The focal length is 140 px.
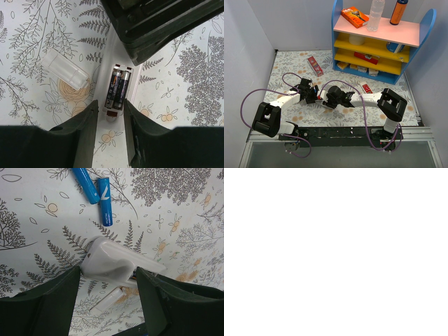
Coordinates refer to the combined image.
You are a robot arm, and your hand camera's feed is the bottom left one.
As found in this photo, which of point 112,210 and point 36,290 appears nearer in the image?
point 36,290

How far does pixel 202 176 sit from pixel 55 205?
7.10 inches

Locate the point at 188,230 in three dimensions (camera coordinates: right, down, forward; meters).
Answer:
(0.124, -0.035, 0.213)

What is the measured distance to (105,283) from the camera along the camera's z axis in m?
0.188

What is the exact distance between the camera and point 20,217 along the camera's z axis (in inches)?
4.23

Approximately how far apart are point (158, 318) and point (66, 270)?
0.343ft

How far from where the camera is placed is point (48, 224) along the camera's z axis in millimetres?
120

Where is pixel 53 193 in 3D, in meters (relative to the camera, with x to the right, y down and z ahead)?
(-0.045, -0.048, 0.109)

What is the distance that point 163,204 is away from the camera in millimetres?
165

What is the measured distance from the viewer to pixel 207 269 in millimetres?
319

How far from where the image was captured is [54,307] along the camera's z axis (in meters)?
0.083

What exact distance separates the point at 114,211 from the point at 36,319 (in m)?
0.114

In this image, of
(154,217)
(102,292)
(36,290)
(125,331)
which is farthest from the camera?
(125,331)

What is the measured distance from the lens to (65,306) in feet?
0.341

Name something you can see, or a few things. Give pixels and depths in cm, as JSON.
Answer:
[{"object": "white remote control", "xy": [117, 262], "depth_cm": 15.3}, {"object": "battery cover", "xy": [106, 300], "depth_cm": 20.7}]

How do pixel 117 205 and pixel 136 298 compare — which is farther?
pixel 136 298

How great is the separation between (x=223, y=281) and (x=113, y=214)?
1.537 feet

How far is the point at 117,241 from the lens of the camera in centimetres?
16.2
